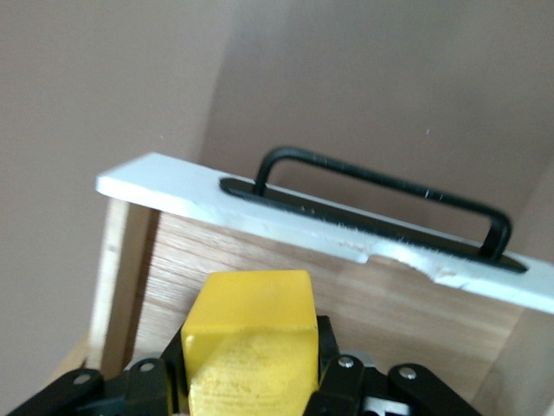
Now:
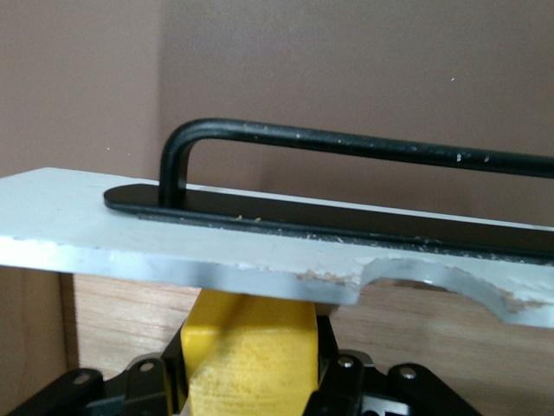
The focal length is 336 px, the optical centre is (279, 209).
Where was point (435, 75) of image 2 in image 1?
[417, 125]
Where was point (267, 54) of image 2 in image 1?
[300, 88]
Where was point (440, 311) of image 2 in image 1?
[399, 287]
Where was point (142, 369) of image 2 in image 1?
on the gripper
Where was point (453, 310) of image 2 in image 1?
[407, 287]
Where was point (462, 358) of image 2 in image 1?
[408, 321]
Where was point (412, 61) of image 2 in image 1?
[402, 112]
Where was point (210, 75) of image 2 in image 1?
[254, 96]
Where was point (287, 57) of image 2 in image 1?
[315, 93]
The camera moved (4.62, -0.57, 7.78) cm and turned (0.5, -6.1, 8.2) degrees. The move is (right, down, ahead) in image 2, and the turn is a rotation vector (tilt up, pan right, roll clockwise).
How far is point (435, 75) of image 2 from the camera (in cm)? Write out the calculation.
Match in image 1: (417, 125)
Lens distortion: small
Corrected for the turn = (417, 125) rotated by (-0.5, 6.1, -8.2) degrees = (446, 102)
Disparity in y = 102 - 75 = 27 px
Pixels from centre = 102 - 209 = -107 px
Depth = (focal length × move down - pixels from centre × move ahead) / disparity = (336 × (-0.57) - (-107) × 7.78) / 27 = (-191.52 - (-832.46)) / 27 = 640.94 / 27 = 23.7 cm
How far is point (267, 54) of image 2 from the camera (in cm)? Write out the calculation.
Match in image 1: (300, 88)
Lens distortion: small
Corrected for the turn = (300, 88) rotated by (-0.5, 6.1, -8.2) degrees = (319, 86)
Disparity in x = 319 - 267 = 52 px
Pixels from centre = 319 - 279 = 40 px
Depth = (focal length × move right - pixels from centre × move ahead) / disparity = (336 × 4.62 - 40 × 7.78) / 52 = (1552.32 - 311.2) / 52 = 1241.12 / 52 = 23.9 cm
